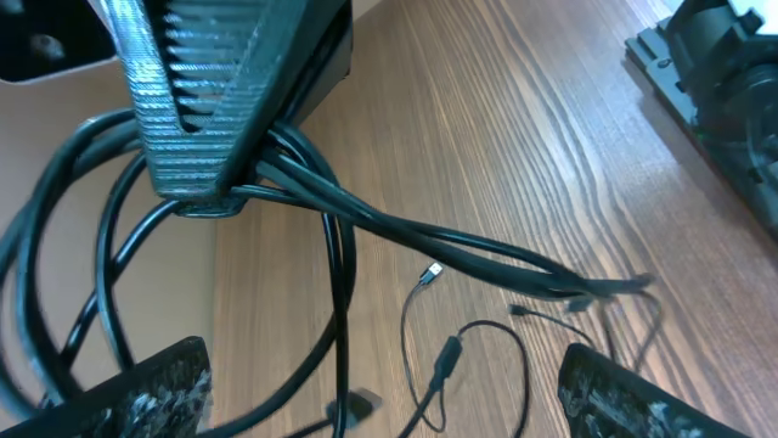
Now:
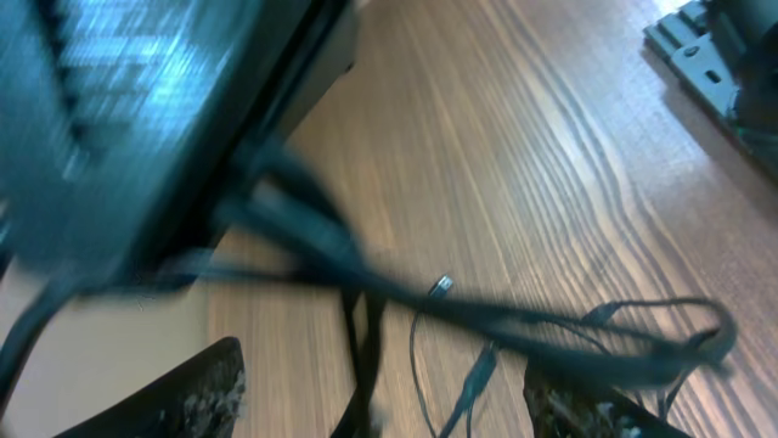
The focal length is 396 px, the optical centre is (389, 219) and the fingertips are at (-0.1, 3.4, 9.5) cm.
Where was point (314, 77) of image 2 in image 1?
[321, 83]
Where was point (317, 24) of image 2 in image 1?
[325, 48]
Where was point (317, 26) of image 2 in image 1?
[325, 49]
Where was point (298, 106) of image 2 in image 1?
[309, 104]
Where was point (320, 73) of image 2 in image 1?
[325, 80]
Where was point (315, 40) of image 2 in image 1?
[323, 58]
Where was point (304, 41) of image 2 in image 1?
[315, 60]
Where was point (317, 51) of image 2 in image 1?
[324, 65]
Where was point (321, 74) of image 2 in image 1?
[326, 81]
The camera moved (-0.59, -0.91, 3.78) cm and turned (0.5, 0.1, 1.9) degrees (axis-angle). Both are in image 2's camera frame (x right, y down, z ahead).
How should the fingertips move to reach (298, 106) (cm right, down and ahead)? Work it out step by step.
Same point in image 1: (309, 104)
Lens distortion: small, but the point shifts too little to triangulate reliably
Depth ≈ 8.0 cm
Right of the camera = (x - centre x) · depth / focal length = (298 - 389) · 8.0 / 396 = -1.8 cm
Down from the camera = (y - centre y) · depth / focal length = (106 - 219) · 8.0 / 396 = -2.3 cm
Offset = (right, down, depth) - fingertips = (-1.8, -2.3, 8.0) - (-0.1, 3.4, 9.5) = (-1.7, -5.7, -1.5) cm
Between the fingers? no
